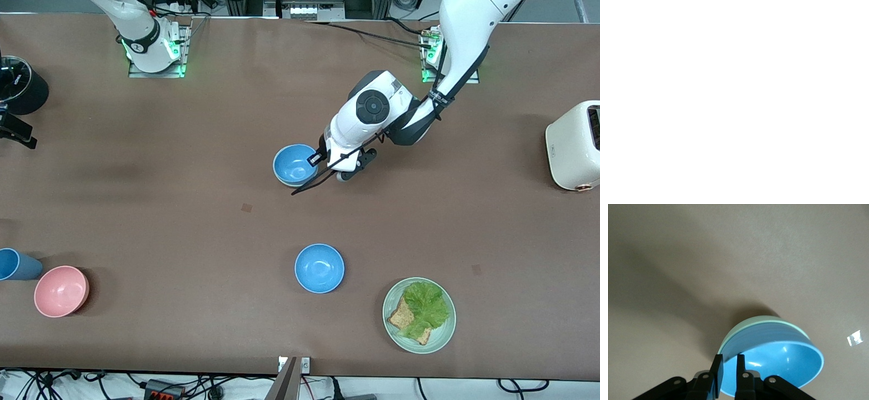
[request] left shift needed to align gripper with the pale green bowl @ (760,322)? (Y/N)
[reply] N.
